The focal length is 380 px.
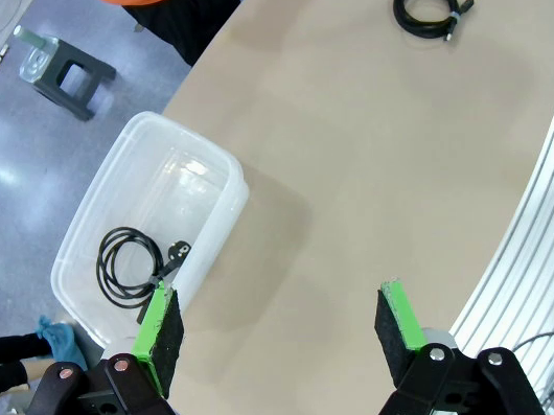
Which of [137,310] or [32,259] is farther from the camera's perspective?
[32,259]

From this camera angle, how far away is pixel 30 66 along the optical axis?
1.53 m

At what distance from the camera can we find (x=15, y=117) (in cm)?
207.7

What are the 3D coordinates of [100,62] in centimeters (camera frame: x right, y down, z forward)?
(-94.7, -77.3, 178.0)

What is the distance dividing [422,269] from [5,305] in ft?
7.68

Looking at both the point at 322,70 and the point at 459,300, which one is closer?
the point at 459,300

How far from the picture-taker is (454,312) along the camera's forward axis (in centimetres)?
48.2

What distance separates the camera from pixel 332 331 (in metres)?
0.52

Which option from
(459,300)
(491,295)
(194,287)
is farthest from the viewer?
(491,295)

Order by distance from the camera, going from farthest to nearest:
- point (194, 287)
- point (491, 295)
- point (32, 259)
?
point (32, 259)
point (491, 295)
point (194, 287)

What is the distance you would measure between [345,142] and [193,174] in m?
0.25

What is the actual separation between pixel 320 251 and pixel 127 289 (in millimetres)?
312

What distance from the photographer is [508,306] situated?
1.896ft

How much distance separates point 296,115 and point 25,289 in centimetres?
200.6

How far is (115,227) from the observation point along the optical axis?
602 mm

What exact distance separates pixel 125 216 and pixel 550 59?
783mm

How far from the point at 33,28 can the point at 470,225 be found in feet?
10.07

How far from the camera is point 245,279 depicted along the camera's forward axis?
22.41 inches

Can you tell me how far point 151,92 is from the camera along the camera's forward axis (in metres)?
1.79

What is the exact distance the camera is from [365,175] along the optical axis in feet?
1.80

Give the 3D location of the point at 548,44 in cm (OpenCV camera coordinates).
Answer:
(47.6, -28.2, 49.8)

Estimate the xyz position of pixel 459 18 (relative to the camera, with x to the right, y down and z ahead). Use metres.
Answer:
(0.317, -0.327, 0.547)

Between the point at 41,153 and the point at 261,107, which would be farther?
the point at 41,153
